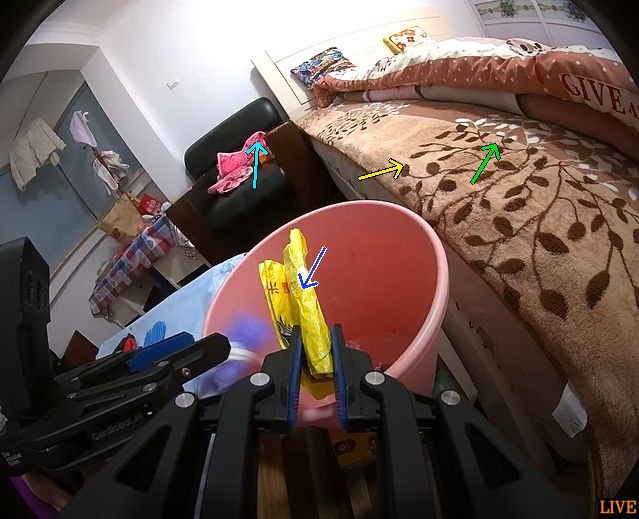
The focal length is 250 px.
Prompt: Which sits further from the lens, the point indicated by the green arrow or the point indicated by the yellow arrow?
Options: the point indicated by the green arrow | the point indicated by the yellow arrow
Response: the point indicated by the yellow arrow

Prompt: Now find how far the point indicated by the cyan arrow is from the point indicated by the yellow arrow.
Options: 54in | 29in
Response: 54in

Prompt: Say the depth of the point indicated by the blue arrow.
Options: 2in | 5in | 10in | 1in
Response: 5in

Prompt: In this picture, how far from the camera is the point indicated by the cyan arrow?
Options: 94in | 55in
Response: 55in

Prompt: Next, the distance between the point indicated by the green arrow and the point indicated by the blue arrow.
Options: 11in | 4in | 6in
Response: 11in

